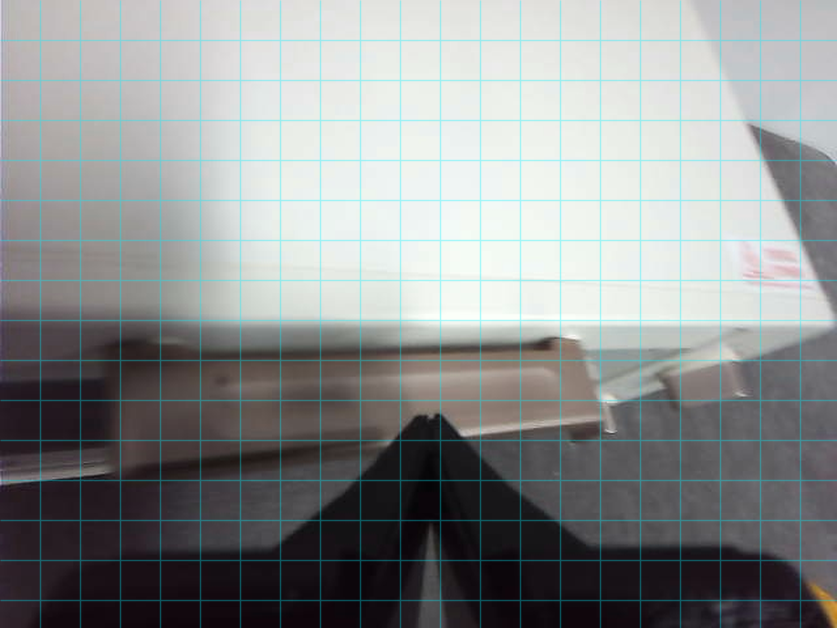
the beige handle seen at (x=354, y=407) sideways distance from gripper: 1.8 cm to the left.
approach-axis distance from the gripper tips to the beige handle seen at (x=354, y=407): 1.8 cm.
